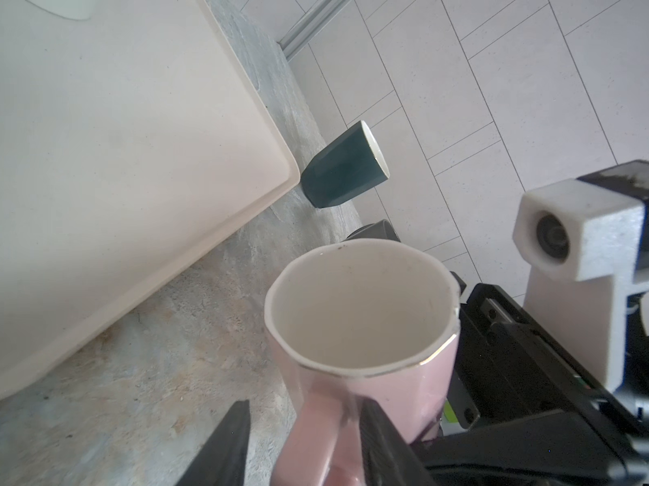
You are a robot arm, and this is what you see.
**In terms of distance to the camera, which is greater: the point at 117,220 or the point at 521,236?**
the point at 117,220

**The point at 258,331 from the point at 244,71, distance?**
32.1 cm

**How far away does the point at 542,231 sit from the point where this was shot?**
12.1 cm

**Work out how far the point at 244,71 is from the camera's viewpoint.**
36.2 cm

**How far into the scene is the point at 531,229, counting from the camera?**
12.4 cm

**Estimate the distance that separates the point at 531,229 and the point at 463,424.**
10.0 cm

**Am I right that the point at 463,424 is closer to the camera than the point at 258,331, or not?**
yes

